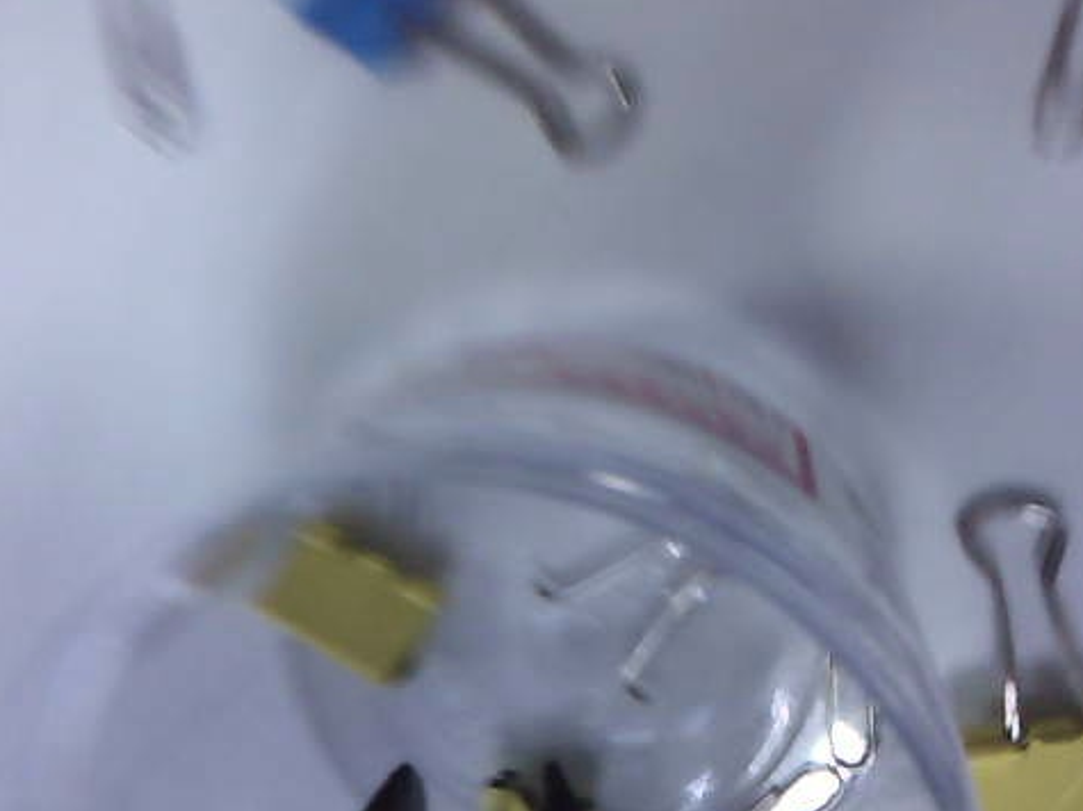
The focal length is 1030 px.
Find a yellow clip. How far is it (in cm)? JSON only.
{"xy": [338, 595], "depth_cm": 16.1}
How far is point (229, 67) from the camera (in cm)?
15.8
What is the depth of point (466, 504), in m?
0.16
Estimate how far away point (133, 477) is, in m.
0.17
